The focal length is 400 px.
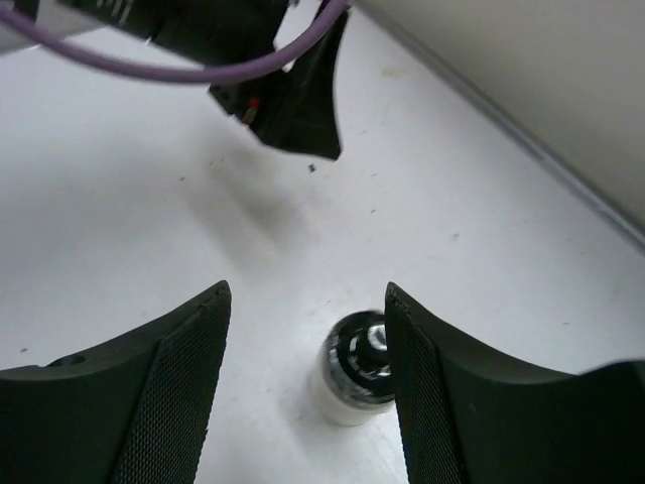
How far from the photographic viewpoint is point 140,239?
38.4 centimetres

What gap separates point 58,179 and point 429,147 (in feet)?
1.37

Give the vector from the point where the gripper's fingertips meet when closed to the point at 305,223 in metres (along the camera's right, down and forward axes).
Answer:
(-0.011, -0.042, 0.262)

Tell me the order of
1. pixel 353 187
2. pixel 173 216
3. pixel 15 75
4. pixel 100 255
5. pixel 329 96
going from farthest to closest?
pixel 15 75
pixel 353 187
pixel 173 216
pixel 100 255
pixel 329 96

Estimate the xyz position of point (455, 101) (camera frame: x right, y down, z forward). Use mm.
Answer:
(178, -198, 530)

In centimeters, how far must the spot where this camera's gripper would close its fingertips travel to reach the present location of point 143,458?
8.1

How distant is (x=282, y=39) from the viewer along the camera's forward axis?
55.8 centimetres

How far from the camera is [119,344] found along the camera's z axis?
88 millimetres

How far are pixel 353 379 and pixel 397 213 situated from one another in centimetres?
24.1

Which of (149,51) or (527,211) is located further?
(149,51)

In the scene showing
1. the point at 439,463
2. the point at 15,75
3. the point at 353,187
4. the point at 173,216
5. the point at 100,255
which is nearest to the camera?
the point at 439,463

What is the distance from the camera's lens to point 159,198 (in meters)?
0.41

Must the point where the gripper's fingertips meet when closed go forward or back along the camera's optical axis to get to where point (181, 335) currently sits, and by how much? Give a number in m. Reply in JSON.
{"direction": "back", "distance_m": 0.052}

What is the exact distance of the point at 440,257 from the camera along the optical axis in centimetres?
40.7

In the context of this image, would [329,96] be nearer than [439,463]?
No

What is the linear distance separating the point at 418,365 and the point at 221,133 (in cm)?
42.5

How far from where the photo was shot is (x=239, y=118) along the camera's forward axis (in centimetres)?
27.8

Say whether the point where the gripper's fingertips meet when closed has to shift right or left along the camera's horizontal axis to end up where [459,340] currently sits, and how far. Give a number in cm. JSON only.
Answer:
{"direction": "right", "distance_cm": 3.8}

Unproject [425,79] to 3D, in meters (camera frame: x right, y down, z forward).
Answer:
(0.143, -0.235, 0.546)

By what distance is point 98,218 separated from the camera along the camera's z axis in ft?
1.28

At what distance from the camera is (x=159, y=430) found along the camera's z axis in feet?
0.28

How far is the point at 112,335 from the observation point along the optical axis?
0.34 m

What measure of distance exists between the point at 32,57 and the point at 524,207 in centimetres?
63.0

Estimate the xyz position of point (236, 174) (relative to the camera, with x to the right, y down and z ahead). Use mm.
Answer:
(-95, -80, 433)

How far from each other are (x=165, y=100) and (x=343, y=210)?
26.1 cm

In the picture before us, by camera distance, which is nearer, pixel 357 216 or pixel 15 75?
pixel 357 216

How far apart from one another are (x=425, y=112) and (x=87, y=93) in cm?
42.1
